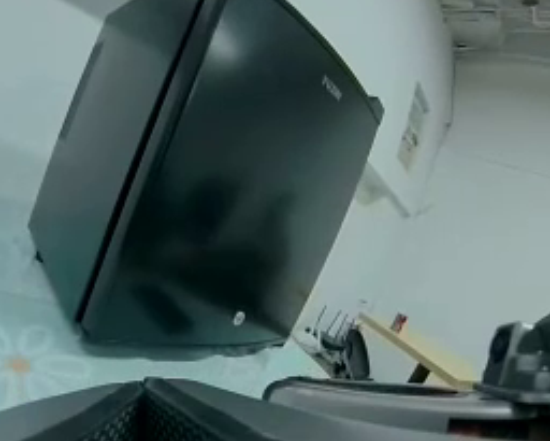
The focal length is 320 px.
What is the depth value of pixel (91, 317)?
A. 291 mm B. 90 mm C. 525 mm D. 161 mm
A
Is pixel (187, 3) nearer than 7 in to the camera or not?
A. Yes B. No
B
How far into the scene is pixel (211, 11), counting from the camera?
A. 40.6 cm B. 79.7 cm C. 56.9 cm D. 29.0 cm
D
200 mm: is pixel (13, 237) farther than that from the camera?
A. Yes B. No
A
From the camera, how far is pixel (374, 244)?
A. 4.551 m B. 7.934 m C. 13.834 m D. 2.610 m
D
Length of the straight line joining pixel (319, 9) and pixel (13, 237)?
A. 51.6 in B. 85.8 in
A
